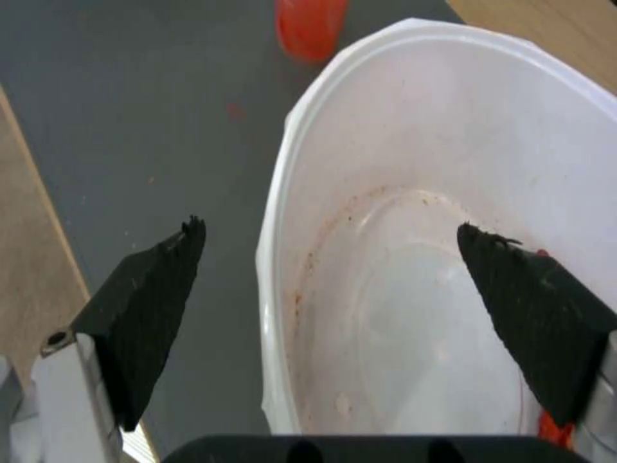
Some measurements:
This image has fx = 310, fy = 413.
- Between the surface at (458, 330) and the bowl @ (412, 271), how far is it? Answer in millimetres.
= 42
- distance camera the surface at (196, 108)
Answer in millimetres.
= 234
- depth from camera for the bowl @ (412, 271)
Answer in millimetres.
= 218
